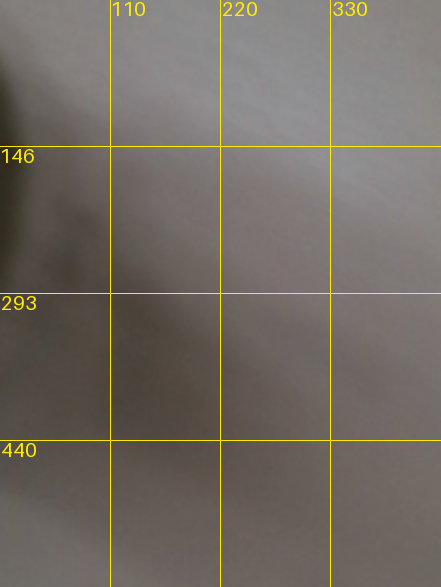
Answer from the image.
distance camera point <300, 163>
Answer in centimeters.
about 23.3 cm
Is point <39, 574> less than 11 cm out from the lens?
no
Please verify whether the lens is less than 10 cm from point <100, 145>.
no
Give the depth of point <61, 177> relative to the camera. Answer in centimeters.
about 23.9 cm
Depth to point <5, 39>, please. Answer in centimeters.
about 23.5 cm
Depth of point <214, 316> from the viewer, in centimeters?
about 24.1 cm
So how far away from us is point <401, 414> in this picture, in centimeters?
about 24.1 cm
